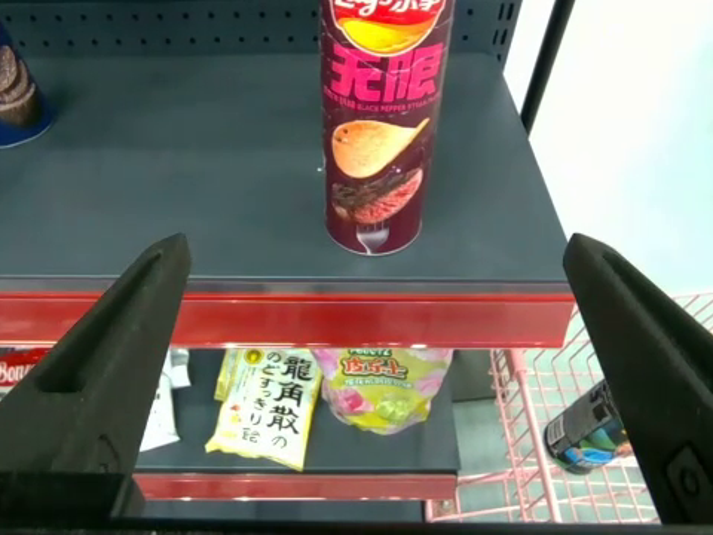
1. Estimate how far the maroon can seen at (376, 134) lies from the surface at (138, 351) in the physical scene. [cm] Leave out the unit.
17.3
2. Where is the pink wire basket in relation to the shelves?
The pink wire basket is next to the shelves, on the right.
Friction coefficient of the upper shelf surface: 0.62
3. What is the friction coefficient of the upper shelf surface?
The upper shelf surface has a friction coefficient of 0.62.
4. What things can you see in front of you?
I see a tall maroon chip canister, part of a blue container, some snack packets, dark shelves with red edges, and a pink wire basket holding a dark can-like item.
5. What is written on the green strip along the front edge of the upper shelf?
The strip is red, not green, and has no visible writing.
